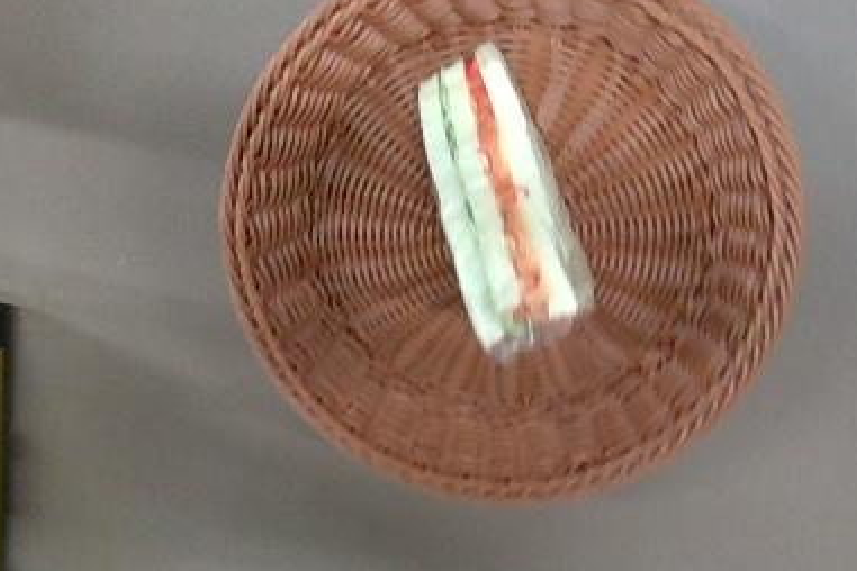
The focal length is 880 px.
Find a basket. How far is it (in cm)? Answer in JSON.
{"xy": [651, 102], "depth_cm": 45.2}
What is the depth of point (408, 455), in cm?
49.9
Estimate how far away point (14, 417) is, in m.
0.56
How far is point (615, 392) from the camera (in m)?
0.51
